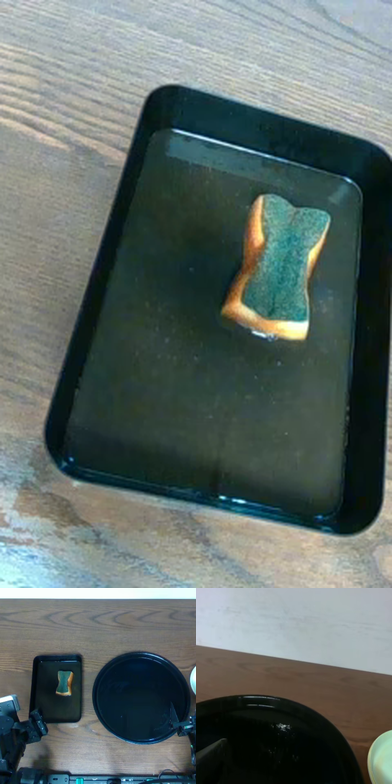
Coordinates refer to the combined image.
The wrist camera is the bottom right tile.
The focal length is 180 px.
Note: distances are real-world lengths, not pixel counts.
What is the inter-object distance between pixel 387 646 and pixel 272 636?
380 millimetres

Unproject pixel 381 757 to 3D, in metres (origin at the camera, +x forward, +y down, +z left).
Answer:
(0.278, 0.118, -0.145)

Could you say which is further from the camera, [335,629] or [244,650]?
[244,650]

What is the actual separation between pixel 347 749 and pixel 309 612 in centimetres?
42.4

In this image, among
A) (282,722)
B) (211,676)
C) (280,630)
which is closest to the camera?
(282,722)

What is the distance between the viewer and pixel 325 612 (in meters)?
0.532

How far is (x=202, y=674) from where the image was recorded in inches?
20.28

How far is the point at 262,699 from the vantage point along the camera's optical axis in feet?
1.280

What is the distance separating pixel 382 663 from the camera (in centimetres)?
56.2

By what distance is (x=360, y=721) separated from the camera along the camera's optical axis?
0.366 m

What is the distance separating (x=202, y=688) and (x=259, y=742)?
0.238 m

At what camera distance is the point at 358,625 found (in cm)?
52.5

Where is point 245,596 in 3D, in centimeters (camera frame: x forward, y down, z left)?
(57.3, -28.3, 15.2)

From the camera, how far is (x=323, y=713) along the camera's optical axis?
0.384 m

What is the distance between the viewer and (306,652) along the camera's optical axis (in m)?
0.610

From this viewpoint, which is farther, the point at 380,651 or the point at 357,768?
the point at 380,651

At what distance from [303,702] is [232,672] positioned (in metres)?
0.244
